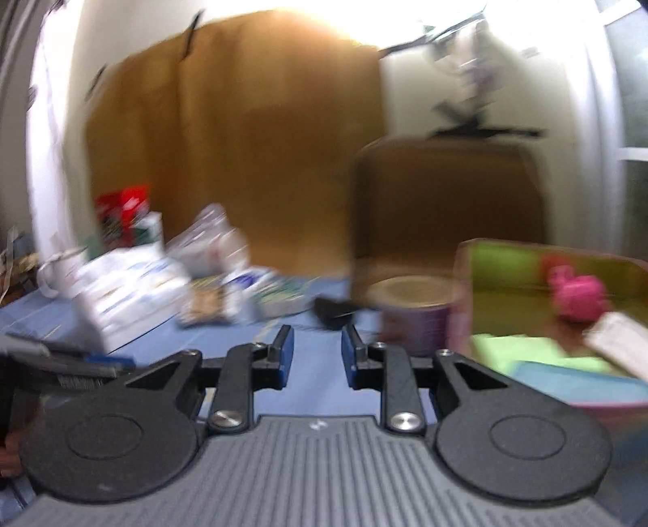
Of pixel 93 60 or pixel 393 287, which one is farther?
pixel 93 60

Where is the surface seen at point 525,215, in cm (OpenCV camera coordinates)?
(37.5, -7.9, 44.1)

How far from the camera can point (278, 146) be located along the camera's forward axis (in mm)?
533

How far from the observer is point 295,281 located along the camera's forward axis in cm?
50.7

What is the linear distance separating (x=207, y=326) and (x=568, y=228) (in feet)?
2.242

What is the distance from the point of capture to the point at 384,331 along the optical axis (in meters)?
0.288

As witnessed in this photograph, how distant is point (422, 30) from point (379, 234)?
401mm

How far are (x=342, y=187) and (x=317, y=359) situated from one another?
343mm

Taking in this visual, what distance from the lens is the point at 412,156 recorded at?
0.471 meters

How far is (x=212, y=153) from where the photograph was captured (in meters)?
0.562

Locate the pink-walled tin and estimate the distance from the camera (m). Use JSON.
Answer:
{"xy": [460, 284], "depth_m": 0.268}

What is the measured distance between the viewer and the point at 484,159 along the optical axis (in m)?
0.442

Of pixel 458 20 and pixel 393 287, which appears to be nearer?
pixel 393 287

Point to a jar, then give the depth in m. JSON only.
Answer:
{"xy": [413, 312], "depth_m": 0.262}

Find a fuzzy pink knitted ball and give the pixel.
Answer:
[577,298]

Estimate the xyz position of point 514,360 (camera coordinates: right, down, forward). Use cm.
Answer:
(18.4, 9.4, 22.2)

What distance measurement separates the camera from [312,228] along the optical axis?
566mm

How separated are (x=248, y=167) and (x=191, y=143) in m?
0.145

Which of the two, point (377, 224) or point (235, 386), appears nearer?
point (235, 386)

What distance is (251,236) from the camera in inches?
23.41
